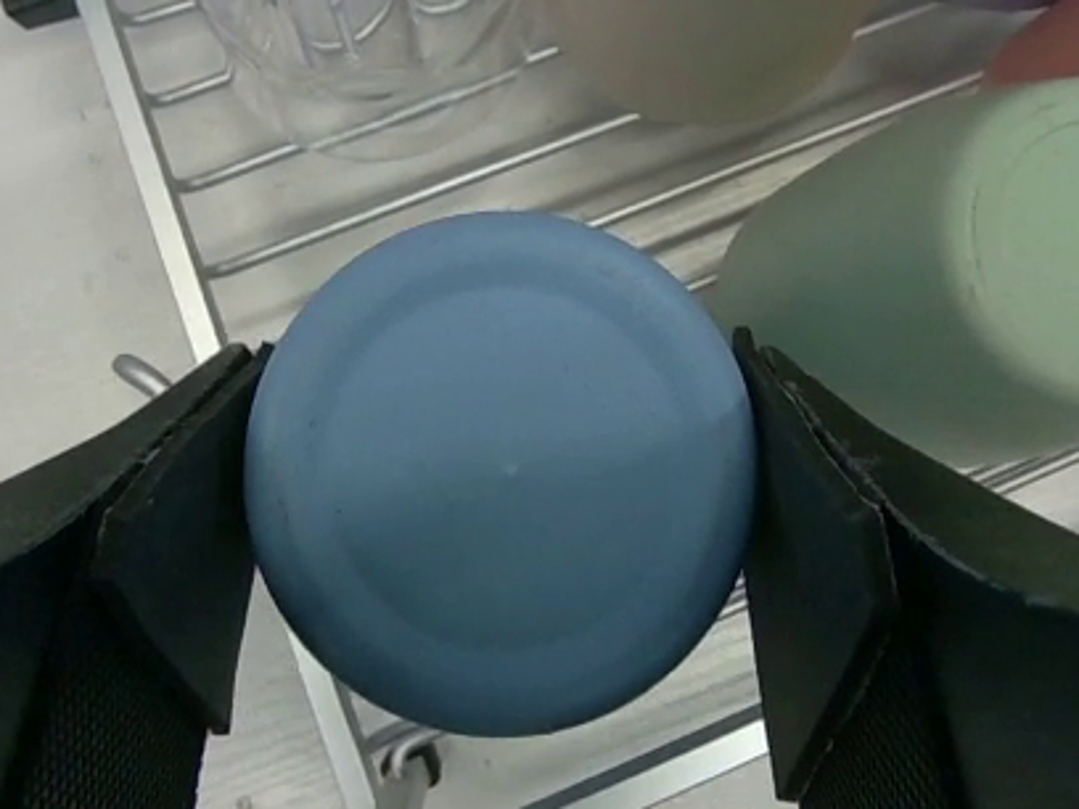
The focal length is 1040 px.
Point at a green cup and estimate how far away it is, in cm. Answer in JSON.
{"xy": [1022, 273], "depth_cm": 15.3}
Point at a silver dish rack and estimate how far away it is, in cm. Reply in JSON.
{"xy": [350, 778], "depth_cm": 21.6}
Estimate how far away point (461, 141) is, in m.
0.31
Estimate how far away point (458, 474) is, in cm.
11.6
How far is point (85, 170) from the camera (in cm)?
30.4
